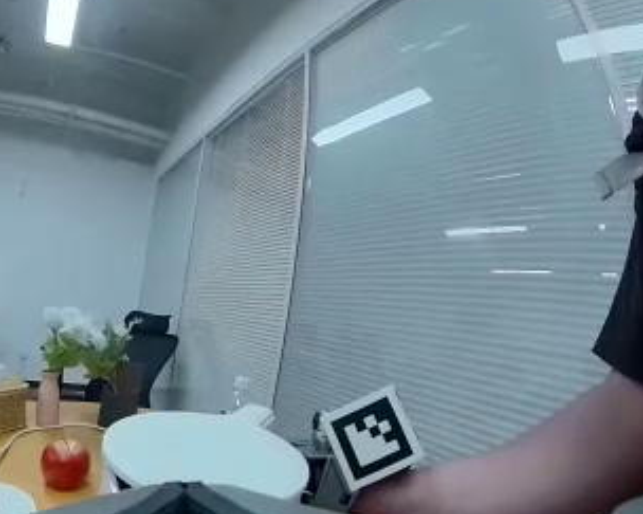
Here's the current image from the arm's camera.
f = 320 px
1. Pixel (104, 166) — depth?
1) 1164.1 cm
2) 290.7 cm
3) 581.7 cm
2)
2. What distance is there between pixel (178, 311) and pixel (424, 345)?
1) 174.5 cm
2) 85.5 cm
1)
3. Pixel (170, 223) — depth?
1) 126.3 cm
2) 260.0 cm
2)
